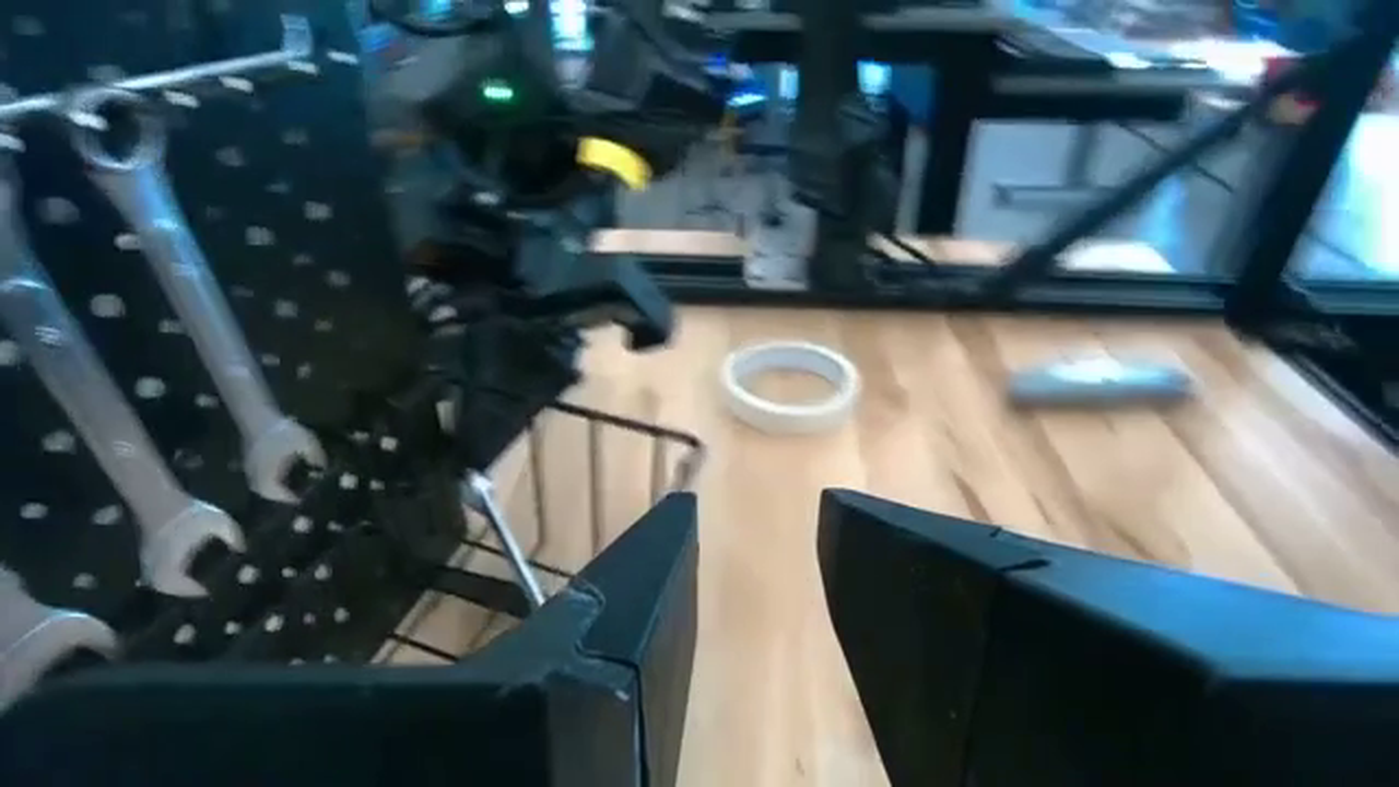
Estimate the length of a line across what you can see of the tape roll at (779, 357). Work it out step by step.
Physical size: about 9.8 cm
Opposite edges: (722, 388), (860, 388)
Size in pixels = 860 - 722 = 138 px
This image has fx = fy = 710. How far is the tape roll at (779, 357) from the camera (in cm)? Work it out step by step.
Distance from the camera = focal length * physical size / size in pixels = 710 * 9.8 / 138 = 50.4 cm
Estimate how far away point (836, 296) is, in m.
0.643
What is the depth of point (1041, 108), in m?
1.057
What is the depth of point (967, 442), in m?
0.488
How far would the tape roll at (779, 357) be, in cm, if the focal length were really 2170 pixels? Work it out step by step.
Distance from the camera = focal length * physical size / size in pixels = 2170 * 9.8 / 138 = 154.1 cm
